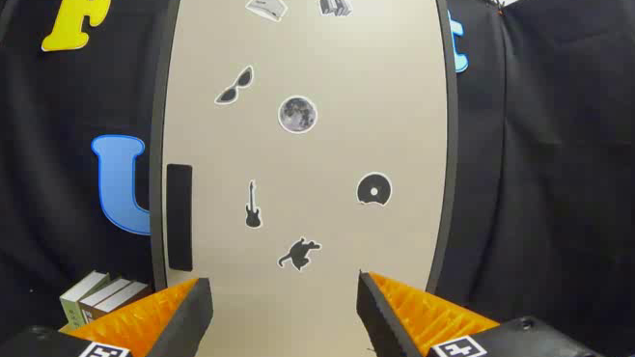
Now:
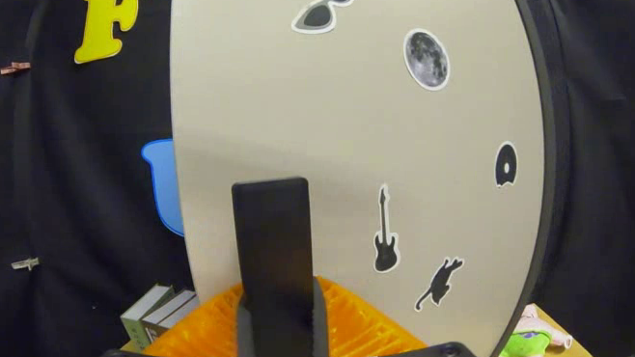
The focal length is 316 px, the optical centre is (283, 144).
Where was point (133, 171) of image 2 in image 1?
[82, 161]
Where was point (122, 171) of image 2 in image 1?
[68, 158]
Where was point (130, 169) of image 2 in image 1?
[79, 159]
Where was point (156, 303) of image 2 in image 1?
[94, 287]
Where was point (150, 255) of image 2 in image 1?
[87, 243]
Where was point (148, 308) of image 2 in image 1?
[85, 291]
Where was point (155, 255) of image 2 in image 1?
[92, 243]
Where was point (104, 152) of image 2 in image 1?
[55, 141]
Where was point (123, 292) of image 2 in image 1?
[59, 276]
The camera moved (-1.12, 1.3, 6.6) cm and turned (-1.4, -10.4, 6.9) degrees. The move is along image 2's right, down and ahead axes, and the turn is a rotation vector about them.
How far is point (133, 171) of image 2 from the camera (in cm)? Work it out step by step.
Same point in image 1: (82, 161)
Lens distortion: too large to triangulate
Estimated depth ≈ 78.2 cm
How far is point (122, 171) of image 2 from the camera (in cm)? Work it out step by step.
Same point in image 1: (68, 158)
Lens distortion: too large to triangulate
Estimated depth ≈ 78.2 cm
